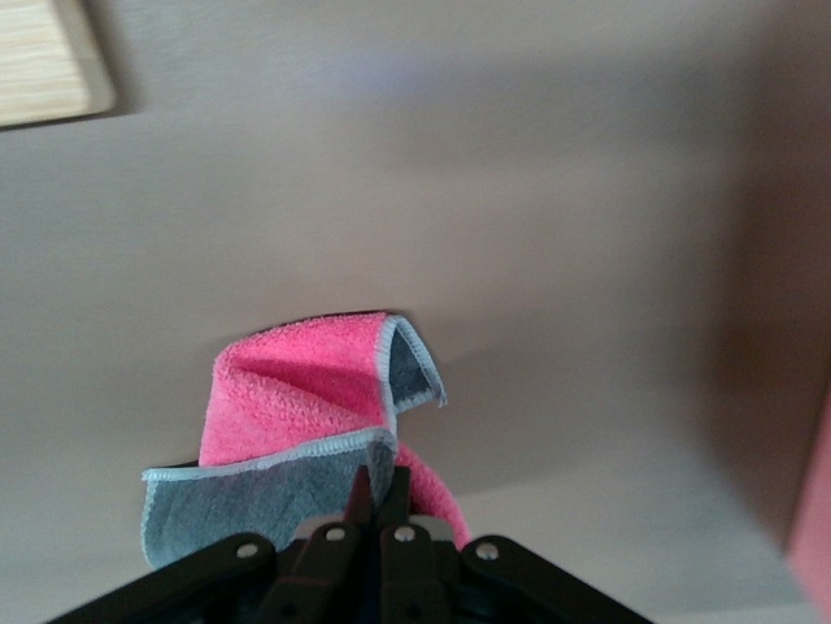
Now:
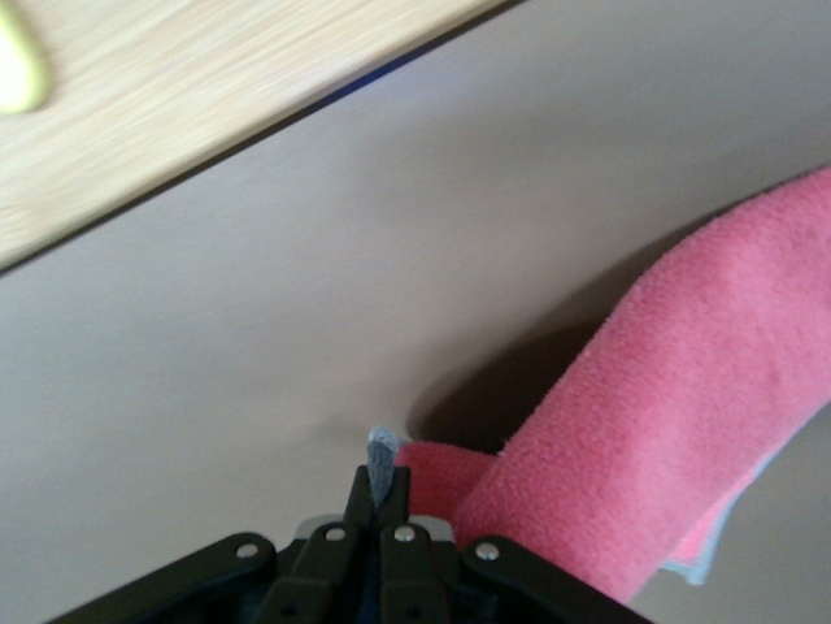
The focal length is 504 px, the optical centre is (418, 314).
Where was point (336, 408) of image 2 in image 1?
out of view
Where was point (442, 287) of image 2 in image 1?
out of view
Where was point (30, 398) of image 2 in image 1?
out of view
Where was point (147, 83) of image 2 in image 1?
out of view
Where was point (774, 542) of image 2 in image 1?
hidden
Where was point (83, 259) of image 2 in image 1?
out of view
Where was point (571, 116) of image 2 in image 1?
[22, 232]
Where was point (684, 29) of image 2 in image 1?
[106, 199]
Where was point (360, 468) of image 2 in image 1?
on the gripper
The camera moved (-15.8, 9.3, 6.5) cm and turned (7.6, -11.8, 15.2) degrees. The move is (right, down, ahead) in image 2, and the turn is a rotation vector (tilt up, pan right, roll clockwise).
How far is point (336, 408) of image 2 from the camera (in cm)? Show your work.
In image 1: out of view, so can't triangulate
Estimated depth ≈ 19.7 cm
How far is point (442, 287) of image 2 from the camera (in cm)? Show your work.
In image 1: out of view, so can't triangulate
Estimated depth ≈ 17.7 cm
